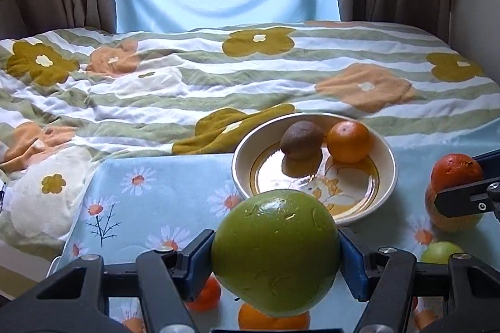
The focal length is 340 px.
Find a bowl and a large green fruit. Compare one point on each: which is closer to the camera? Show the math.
Bowl: at (386, 181), depth ≈ 37.9 cm
Large green fruit: at (275, 253), depth ≈ 11.4 cm
Comparison: 11.4 < 37.9
Closer to the camera: large green fruit
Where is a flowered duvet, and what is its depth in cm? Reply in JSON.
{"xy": [191, 81], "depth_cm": 100.1}
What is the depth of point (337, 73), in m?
0.995
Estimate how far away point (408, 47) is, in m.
1.137
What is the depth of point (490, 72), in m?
1.096
